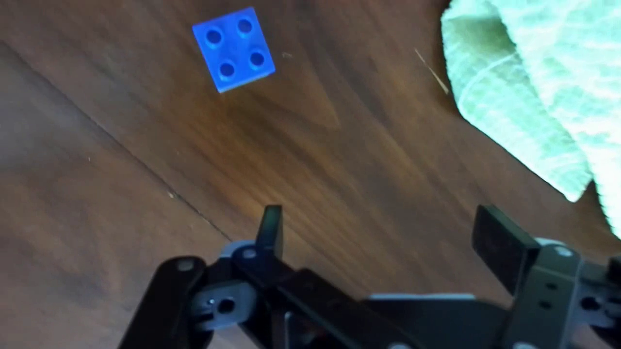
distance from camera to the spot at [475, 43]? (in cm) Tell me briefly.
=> Roughly 23.6 centimetres.
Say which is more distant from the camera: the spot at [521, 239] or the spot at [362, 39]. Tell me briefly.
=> The spot at [362, 39] is farther.
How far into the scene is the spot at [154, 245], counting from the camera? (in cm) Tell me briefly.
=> 23.2 centimetres.
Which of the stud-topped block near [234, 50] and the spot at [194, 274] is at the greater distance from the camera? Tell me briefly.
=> Farther: the stud-topped block near [234, 50]
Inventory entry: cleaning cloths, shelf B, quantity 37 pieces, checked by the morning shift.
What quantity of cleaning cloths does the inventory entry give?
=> 37 pieces
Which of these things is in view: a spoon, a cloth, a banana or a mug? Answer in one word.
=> Cloth
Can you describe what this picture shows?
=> A robot gripper's black jaws are open above a dark brown wooden surface, with a small blue studded block and a pale green cloth lying on it.
